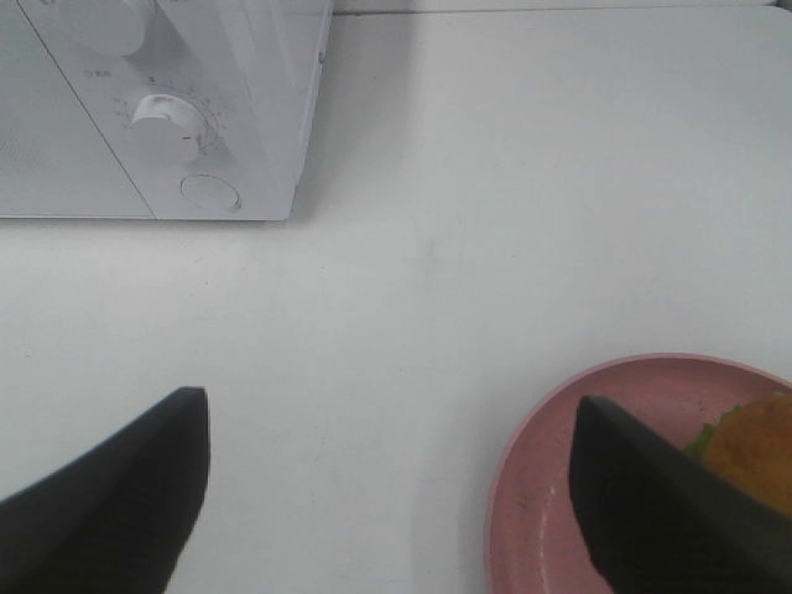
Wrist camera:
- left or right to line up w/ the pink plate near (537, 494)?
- Right
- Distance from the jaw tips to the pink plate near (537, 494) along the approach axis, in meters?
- 0.158 m
